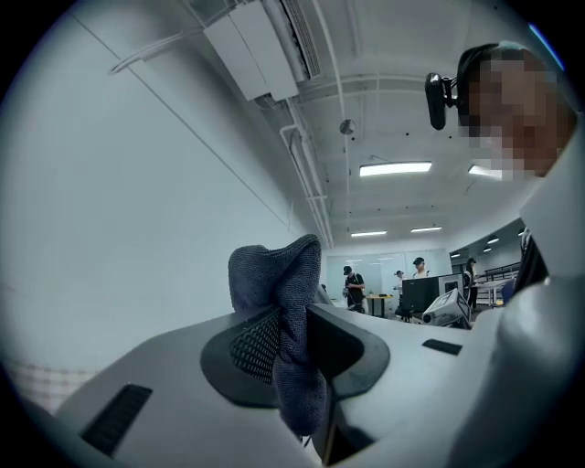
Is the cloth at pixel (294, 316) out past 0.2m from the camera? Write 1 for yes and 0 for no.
0
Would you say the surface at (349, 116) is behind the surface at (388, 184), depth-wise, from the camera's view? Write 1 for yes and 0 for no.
0
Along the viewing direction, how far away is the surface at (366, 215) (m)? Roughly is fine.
4.7
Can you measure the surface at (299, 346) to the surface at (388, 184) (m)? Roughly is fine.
4.3
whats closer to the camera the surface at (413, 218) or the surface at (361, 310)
surface at (361, 310)
